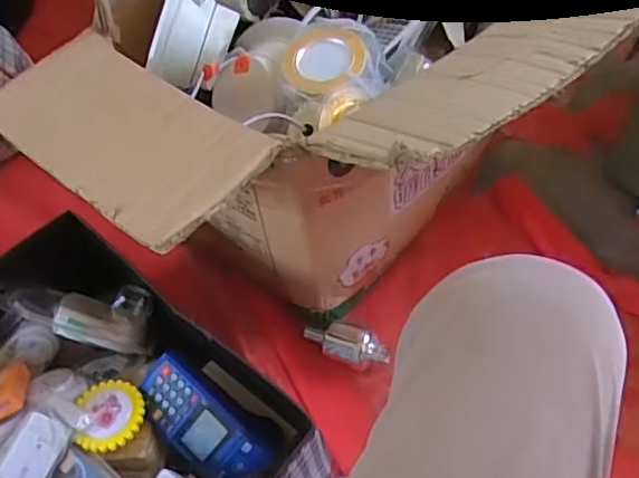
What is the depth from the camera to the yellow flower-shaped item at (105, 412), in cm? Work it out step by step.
Edge pixels: (109, 379), (109, 451)
Physical size across the line of sight ≈ 7.5 cm
Size in the image = 451 - 379 = 72 px
Focal length ≈ 650 px
Distance from the camera = focal length * physical size / size in the image = 650 * 7.5 / 72 = 67.7 cm
